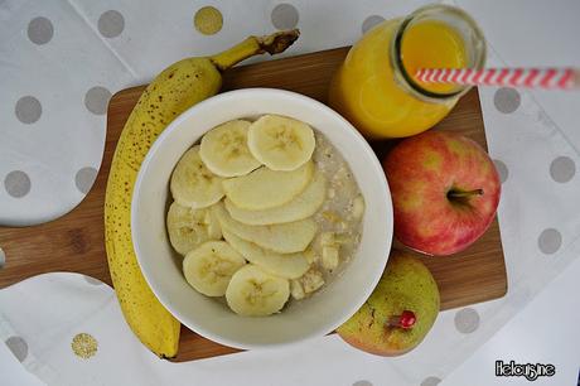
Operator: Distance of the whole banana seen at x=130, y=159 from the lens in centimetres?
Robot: 57.7
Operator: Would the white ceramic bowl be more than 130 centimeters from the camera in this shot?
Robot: No.
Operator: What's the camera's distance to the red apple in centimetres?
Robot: 56.2
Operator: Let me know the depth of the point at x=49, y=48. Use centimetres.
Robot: 65.3
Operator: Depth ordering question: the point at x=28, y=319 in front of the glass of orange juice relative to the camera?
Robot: No.
